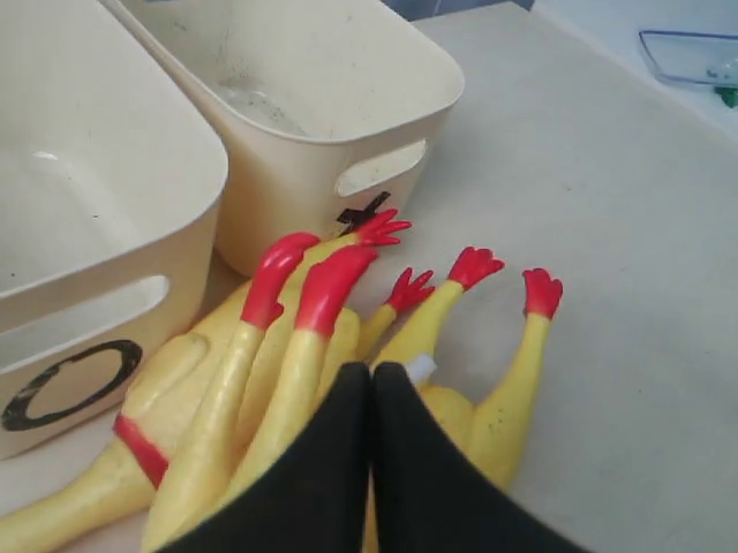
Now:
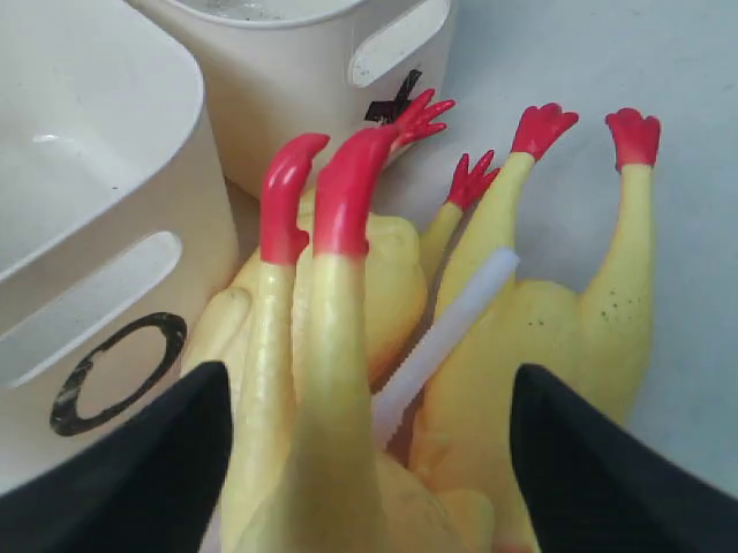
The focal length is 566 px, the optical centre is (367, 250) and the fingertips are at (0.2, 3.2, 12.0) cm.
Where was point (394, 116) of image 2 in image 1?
[360, 222]
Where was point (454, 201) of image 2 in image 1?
[392, 304]
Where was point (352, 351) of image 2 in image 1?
[305, 406]
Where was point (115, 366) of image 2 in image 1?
[75, 378]
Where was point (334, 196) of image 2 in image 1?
[321, 289]
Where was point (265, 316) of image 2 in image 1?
[231, 364]
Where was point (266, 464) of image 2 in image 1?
[200, 486]
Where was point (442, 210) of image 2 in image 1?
[380, 309]
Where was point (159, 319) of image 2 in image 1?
[124, 346]
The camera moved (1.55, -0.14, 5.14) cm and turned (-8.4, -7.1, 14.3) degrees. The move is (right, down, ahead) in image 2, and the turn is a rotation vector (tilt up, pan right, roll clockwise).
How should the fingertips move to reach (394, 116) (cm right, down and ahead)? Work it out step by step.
In image 1: (360, 222)
Lens distortion: small
Without the rotation = (360, 222) rotated by (8.4, 7.1, -14.3) degrees = (413, 132)
Disparity in x = 413 − 394 = 19 px
Pixels from centre = 413 − 367 = 46 px
Depth = (focal length × move right − pixels from centre × move ahead) ÷ disparity = (566 × 1.55 − 46 × 5.14) ÷ 19 = (877.3 − 236.44) ÷ 19 = 640.86 ÷ 19 = 33.7 cm
Right of the camera = (x − centre x) × depth ÷ focal length = (394 − 367) × 33.7 ÷ 566 = 1.6 cm
Down from the camera = (y − centre y) × depth ÷ focal length = (116 − 250) × 33.7 ÷ 566 = -8.0 cm
From the fingertips = (right, down, depth) − fingertips = (1.6, -8.0, 33.7) − (0.2, 3.2, 12.0) = (1.4, -11.2, 21.7) cm
Is that point where the fingertips would close? no
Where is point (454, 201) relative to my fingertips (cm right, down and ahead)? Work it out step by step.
In image 1: (392, 304)
Lens distortion: small
Without the rotation = (392, 304) rotated by (8.4, 7.1, -14.3) degrees = (465, 205)
Disparity in x = 465 − 454 = 11 px
Pixels from centre = 465 − 367 = 98 px
Depth = (focal length × move right − pixels from centre × move ahead) ÷ disparity = (566 × 1.55 − 98 × 5.14) ÷ 11 = (877.3 − 503.72) ÷ 11 = 373.58 ÷ 11 = 34.0 cm
Right of the camera = (x − centre x) × depth ÷ focal length = (454 − 367) × 34.0 ÷ 566 = 5.2 cm
Down from the camera = (y − centre y) × depth ÷ focal length = (201 − 250) × 34.0 ÷ 566 = -2.9 cm
From the fingertips = (right, down, depth) − fingertips = (5.2, -2.9, 34.0) − (0.2, 3.2, 12.0) = (5.0, -6.1, 22.0) cm
Is that point where the fingertips would close? no
